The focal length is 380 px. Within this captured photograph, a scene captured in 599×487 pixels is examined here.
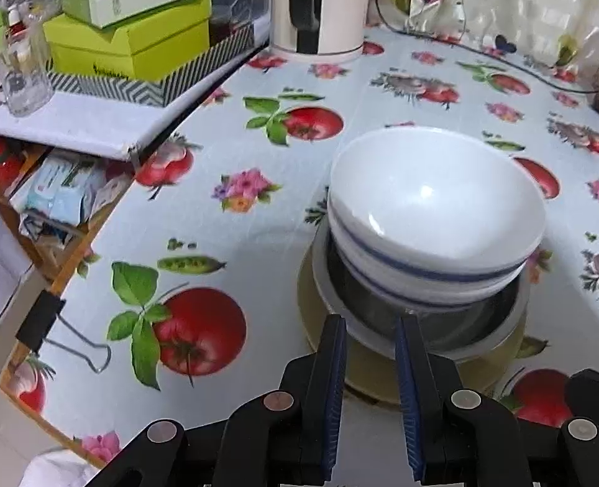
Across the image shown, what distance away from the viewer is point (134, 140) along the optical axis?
389mm

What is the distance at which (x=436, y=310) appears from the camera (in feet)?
0.551

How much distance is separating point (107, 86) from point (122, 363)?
1.226 ft

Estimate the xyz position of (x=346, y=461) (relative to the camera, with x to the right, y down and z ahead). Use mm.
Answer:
(22, 124, 192)

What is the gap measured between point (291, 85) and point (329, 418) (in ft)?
1.456

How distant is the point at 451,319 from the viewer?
190 mm

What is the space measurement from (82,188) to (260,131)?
1.514ft

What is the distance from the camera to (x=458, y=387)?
0.083 m

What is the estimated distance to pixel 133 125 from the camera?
0.408 metres

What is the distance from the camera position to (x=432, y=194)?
20.5 cm

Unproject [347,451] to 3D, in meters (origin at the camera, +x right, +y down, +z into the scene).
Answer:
(0.023, 0.120, 0.196)

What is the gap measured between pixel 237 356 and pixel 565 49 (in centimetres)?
73.4

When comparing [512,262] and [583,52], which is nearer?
[512,262]

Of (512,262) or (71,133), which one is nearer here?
(512,262)

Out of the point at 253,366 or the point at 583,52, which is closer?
the point at 253,366

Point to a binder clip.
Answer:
(41, 316)

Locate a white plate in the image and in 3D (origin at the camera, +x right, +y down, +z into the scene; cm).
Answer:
(516, 307), at (11.8, 3.7, 18.4)

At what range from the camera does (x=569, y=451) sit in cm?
5.1

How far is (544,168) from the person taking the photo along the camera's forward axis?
13.96 inches
